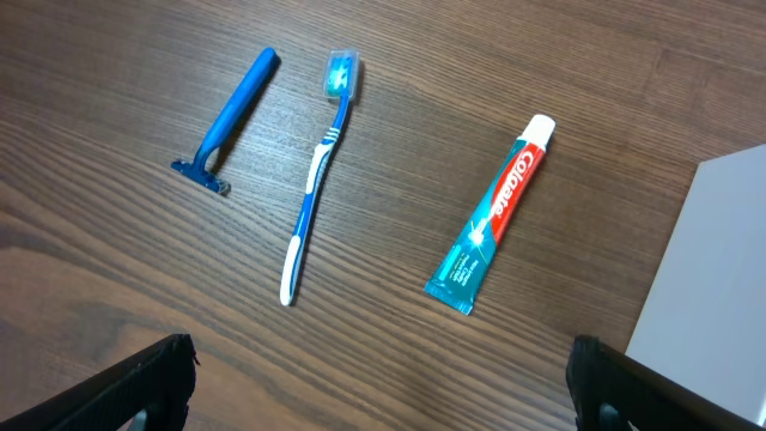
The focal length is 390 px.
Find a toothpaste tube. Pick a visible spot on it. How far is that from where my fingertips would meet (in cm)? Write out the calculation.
Where the fingertips would meet: pixel (379, 354), depth ≈ 9.5 cm
Toothpaste tube: pixel (453, 285), depth ≈ 26.4 cm
Ahead = object depth - fingertip depth = 26.4 - 9.5 = 16.9 cm
Right of the fingertips ≈ 4.8 cm
Down from the fingertips ≈ 1.3 cm
Total distance = √(ahead² + right² + down²) = √(16.9² + 4.8² + 1.3²) = 17.6 cm
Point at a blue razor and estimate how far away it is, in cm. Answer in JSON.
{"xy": [189, 168], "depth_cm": 27.7}
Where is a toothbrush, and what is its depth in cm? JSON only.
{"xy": [341, 71], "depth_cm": 27.2}
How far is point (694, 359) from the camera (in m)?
0.202
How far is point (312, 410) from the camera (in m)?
0.270
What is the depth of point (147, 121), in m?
0.295
